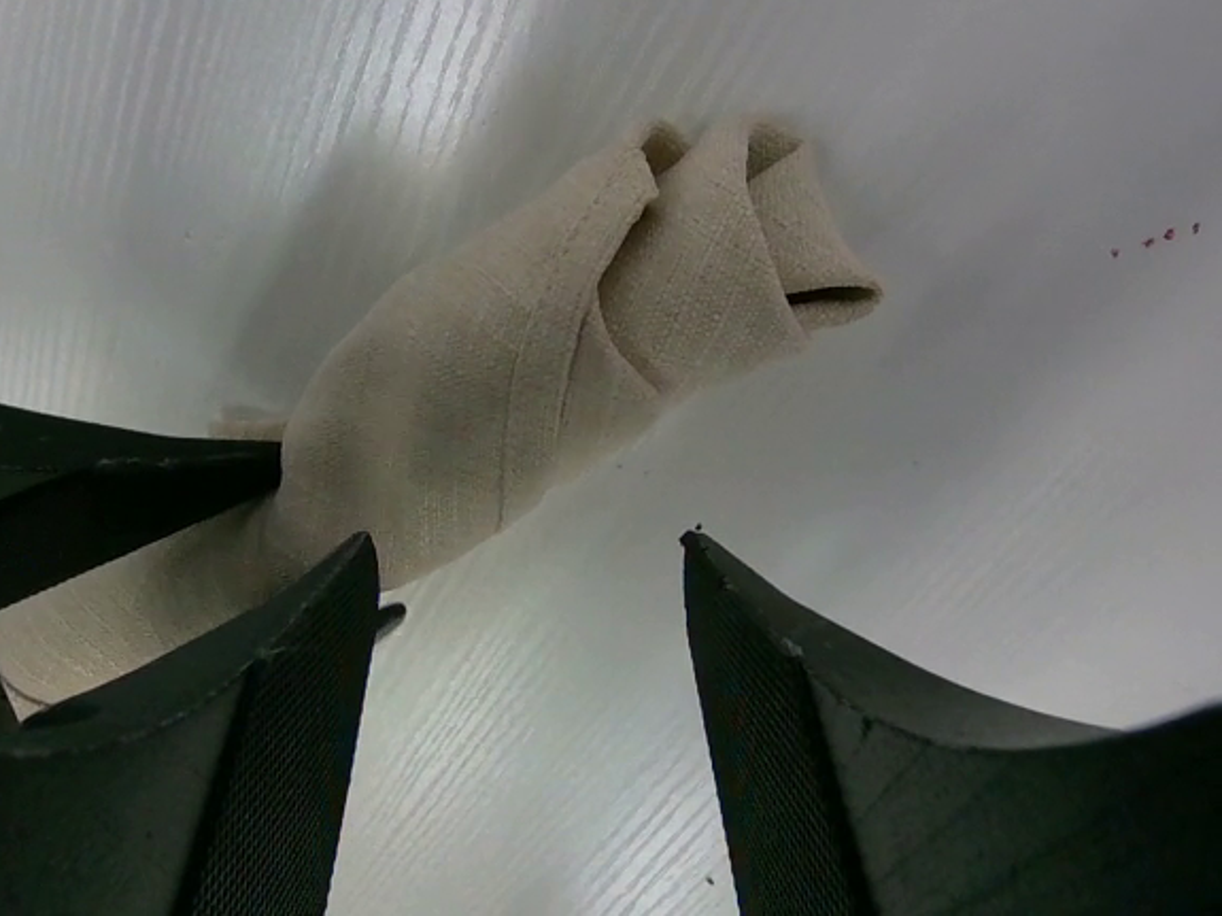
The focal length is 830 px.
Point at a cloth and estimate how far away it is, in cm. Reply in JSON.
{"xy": [676, 262], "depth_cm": 15.0}
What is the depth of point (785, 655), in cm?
8.8
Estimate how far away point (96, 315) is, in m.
0.22
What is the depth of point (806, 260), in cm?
15.0
